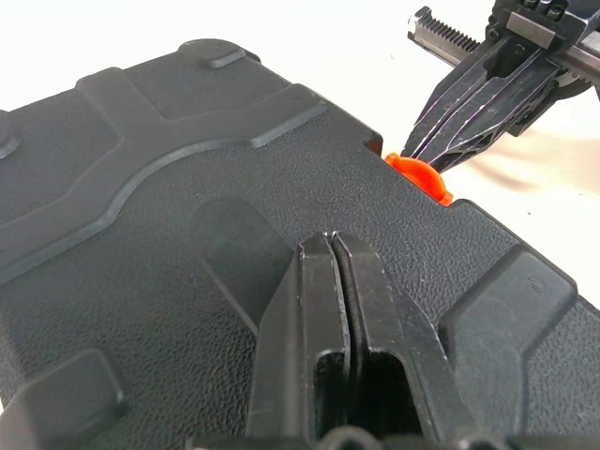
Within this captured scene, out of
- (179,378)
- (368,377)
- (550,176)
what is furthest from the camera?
(550,176)

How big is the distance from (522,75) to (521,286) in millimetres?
92

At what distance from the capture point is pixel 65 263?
10.0 cm

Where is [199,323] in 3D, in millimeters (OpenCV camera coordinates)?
(-25, 24, 91)

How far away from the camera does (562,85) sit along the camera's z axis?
152mm

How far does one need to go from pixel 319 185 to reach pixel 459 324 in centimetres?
5.7

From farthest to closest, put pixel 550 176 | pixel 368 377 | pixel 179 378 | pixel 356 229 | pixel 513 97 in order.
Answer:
1. pixel 550 176
2. pixel 513 97
3. pixel 356 229
4. pixel 179 378
5. pixel 368 377

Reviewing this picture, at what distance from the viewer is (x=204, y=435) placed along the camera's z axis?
0.075 m

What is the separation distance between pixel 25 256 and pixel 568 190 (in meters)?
0.234

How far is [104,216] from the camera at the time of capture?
0.107 metres

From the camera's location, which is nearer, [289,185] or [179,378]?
[179,378]

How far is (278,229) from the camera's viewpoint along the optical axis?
107 mm

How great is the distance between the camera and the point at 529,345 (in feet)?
0.279

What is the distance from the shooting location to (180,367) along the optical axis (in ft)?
0.276

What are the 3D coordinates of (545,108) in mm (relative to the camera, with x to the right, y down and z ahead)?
(108, -52, 160)

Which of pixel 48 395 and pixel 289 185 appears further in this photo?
pixel 289 185

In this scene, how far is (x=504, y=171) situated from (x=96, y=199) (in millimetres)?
193

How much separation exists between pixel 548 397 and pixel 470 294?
27mm

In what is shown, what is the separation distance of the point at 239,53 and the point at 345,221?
0.102 m

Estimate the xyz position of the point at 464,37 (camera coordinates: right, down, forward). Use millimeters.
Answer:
(79, -90, 176)

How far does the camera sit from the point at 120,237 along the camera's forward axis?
0.105 metres

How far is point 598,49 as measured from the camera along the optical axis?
13.3cm

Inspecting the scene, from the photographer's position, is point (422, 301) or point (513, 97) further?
point (513, 97)
